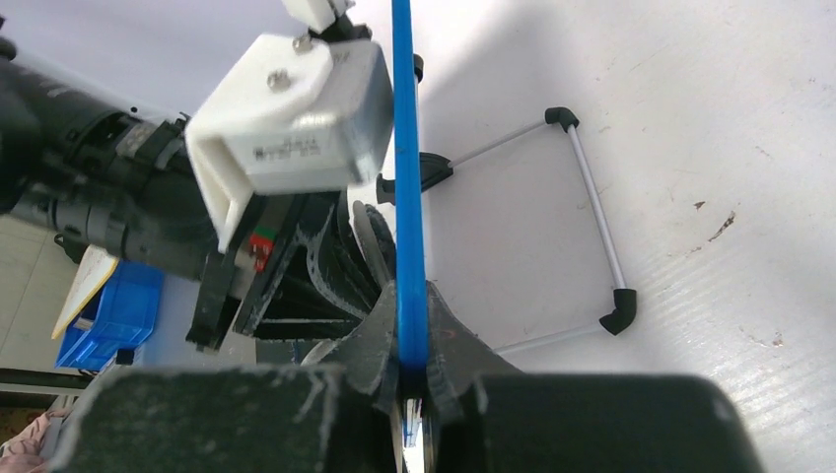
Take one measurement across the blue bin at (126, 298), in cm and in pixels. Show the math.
Actual size ≈ 10.0 cm
Opposite edges: (89, 303), (139, 344)
Size in the image = √((139 − 89)² + (344 − 303)²) = 65 px
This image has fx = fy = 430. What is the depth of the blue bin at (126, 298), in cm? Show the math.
Depth = focal length × actual size ÷ size in the image = 430 × 10.0 ÷ 65 = 66.2 cm
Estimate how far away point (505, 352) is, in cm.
25.5
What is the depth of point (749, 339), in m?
0.181
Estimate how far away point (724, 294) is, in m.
0.193
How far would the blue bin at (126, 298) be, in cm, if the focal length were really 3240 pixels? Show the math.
Depth = focal length × actual size ÷ size in the image = 3240 × 10.0 ÷ 65 = 498.5 cm
